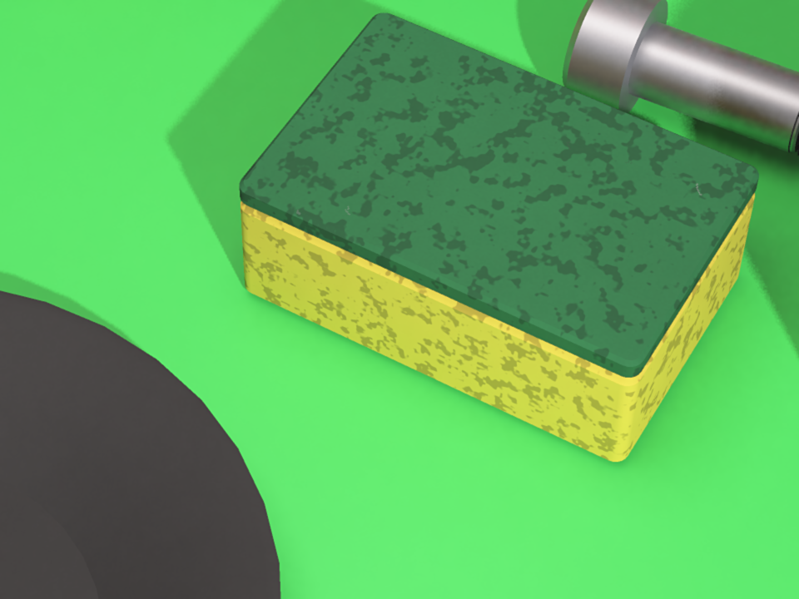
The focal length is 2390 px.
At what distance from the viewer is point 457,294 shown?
52.6cm

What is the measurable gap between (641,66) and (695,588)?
138 millimetres

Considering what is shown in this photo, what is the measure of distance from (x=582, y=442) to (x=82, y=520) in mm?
113

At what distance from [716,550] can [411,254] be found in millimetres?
94

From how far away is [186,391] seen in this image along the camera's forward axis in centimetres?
53.0

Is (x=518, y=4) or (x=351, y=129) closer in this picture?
(x=351, y=129)

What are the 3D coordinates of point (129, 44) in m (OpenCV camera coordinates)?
(-0.070, -0.066, 0.621)

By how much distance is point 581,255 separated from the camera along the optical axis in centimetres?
53.0

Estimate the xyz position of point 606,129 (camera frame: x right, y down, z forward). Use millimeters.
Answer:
(48, -39, 553)

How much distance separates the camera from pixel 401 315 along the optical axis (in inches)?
21.37

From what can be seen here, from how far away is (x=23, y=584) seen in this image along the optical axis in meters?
0.516

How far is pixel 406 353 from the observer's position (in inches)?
21.76

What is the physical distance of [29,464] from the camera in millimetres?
533

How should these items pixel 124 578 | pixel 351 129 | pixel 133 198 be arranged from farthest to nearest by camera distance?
pixel 133 198
pixel 351 129
pixel 124 578

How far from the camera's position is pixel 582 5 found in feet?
2.075

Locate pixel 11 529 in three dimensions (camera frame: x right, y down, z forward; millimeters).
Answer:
(-85, 50, 525)

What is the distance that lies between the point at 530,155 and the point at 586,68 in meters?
0.051

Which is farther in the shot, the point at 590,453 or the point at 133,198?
the point at 133,198

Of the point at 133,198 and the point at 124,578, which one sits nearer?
the point at 124,578

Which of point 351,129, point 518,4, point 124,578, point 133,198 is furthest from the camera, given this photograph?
point 518,4

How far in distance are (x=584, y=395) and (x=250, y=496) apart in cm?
7.7

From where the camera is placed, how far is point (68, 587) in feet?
1.693

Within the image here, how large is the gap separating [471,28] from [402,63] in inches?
2.61
